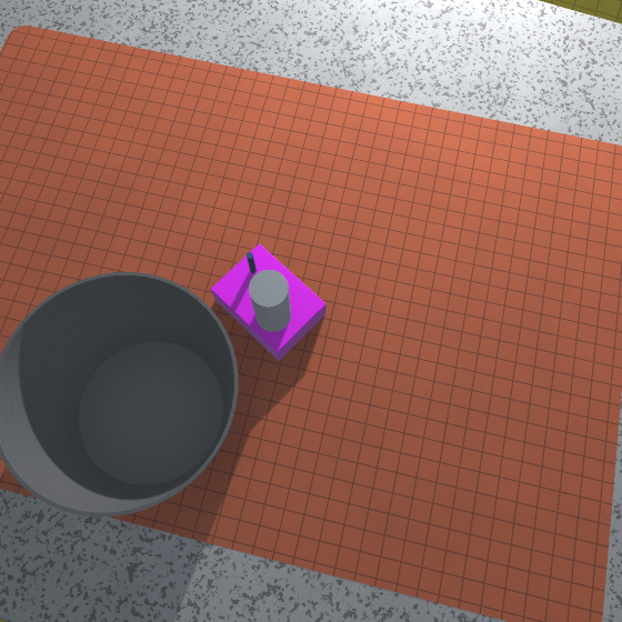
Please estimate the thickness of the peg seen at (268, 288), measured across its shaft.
2.6 centimetres
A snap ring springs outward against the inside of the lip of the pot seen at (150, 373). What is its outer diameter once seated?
14.5 centimetres
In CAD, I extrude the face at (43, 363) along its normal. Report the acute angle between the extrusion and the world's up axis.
78°
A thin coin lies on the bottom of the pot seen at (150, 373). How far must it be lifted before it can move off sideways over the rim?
9.0 centimetres
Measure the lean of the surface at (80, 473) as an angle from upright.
13°
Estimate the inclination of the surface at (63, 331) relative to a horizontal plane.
78°
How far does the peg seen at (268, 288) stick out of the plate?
5.8 centimetres
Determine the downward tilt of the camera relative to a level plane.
72°
